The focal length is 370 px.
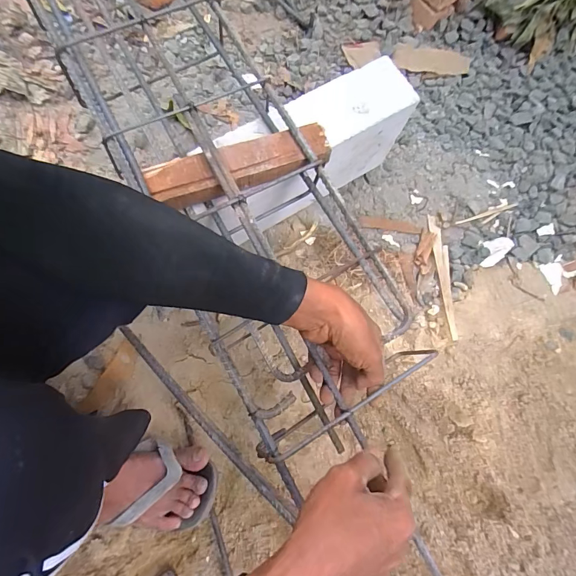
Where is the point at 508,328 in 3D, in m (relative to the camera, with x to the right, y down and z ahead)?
(0.395, 0.072, 0.670)

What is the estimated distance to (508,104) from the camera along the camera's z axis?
2.660 feet

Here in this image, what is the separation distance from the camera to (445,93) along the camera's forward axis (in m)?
0.83

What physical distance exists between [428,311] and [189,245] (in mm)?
515

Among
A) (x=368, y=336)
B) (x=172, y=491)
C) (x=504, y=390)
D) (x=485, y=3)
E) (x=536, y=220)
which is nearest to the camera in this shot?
(x=368, y=336)

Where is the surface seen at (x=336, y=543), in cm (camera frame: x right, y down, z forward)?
(3.5, 18.3, 26.7)

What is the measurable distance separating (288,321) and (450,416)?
400mm

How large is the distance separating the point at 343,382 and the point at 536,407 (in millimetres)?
404

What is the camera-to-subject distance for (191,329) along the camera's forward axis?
0.68 m

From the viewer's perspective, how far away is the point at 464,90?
0.83m

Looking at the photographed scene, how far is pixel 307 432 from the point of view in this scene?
0.61 m

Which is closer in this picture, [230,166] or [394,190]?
[230,166]

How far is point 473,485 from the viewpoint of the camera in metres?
0.58

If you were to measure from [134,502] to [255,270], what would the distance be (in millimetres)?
410

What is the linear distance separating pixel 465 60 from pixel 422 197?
374 mm

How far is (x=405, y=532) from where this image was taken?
11.38 inches

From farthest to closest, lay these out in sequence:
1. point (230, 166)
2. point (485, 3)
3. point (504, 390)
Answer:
point (485, 3)
point (504, 390)
point (230, 166)

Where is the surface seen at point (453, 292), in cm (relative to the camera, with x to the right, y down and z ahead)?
(30.5, 0.8, 69.2)

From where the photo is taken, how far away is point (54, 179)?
26.9 cm

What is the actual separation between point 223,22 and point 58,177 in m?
0.41

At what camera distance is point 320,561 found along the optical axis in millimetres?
258

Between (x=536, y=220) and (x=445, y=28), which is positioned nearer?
(x=536, y=220)
